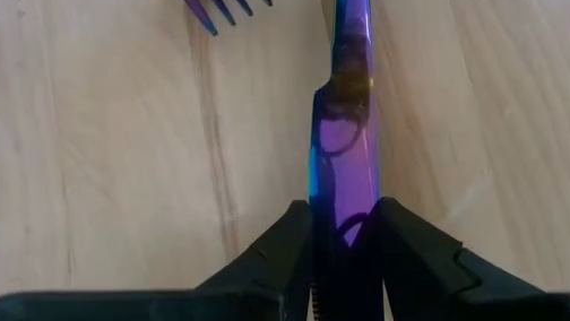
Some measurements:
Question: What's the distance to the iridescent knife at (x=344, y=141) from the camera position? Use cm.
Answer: 11.0 cm from the camera.

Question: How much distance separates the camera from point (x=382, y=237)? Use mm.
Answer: I'd say 95 mm.

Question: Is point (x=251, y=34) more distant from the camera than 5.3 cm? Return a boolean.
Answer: true

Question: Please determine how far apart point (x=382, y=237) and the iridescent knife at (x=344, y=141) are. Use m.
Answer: My estimate is 0.031 m.

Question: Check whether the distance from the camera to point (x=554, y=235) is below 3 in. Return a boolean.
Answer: false

